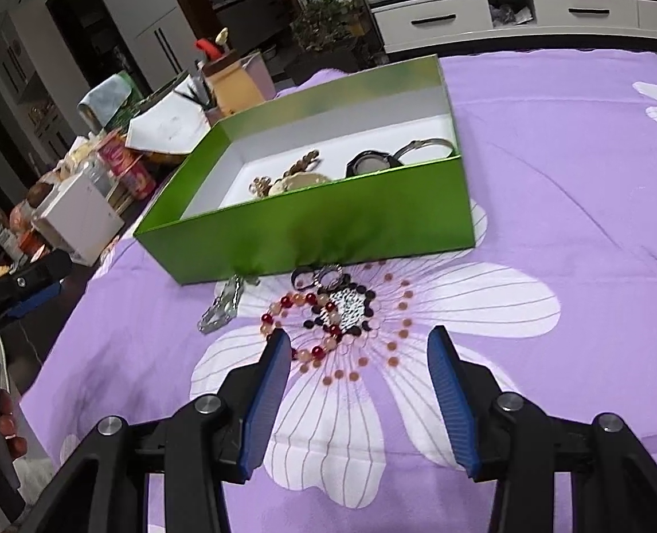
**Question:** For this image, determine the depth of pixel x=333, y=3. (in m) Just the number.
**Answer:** 1.569

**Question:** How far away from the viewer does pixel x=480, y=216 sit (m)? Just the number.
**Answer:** 0.239

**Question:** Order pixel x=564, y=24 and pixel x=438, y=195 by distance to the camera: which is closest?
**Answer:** pixel x=438, y=195

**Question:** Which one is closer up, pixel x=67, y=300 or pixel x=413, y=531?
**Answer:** pixel x=413, y=531

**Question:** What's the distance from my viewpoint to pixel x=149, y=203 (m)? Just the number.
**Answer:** 0.504

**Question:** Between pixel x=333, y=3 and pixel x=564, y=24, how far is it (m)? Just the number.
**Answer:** 1.255

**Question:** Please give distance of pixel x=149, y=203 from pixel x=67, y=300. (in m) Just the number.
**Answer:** 0.207

